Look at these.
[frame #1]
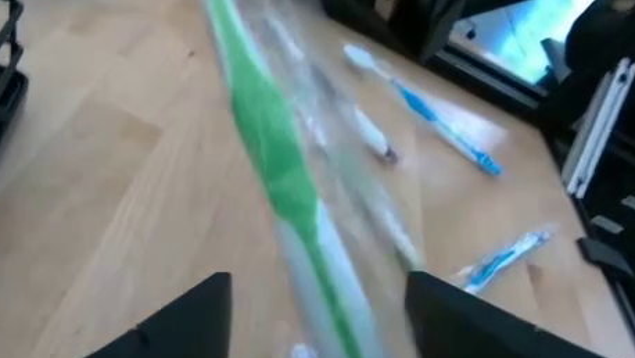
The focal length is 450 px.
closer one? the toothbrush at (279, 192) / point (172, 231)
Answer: Closer: point (172, 231)
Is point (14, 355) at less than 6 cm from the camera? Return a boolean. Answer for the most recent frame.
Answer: False
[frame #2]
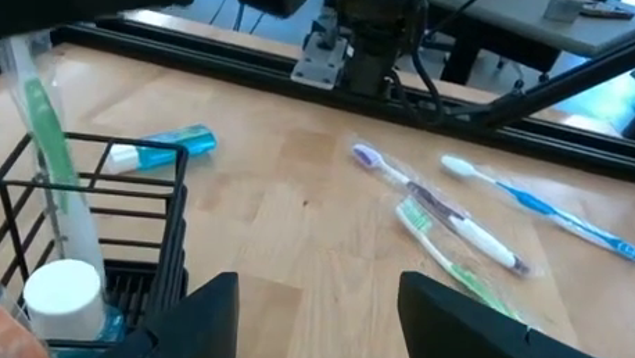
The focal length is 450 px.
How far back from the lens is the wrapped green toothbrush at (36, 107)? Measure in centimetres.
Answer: Somewhere near 16.1 cm.
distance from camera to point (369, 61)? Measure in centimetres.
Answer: Its depth is about 51.1 cm.
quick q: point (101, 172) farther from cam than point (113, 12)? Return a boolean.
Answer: True
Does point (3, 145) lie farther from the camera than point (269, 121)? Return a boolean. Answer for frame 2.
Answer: False
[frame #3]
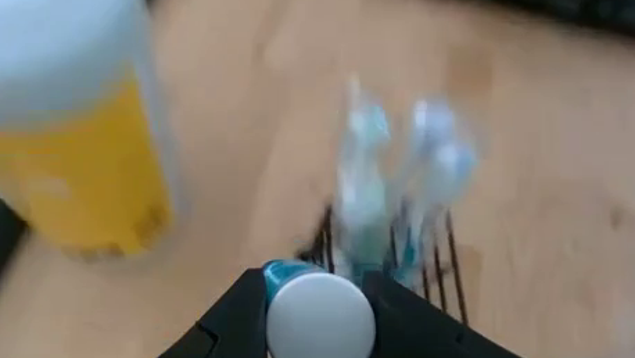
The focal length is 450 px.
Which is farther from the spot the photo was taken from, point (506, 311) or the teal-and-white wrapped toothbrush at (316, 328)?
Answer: Probably point (506, 311).
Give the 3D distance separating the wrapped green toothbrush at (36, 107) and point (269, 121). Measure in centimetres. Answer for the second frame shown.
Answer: 30.5 cm or so.
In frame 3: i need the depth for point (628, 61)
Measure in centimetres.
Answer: The camera is 49.8 cm from point (628, 61).
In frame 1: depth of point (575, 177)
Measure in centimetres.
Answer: 48.7 cm from the camera.
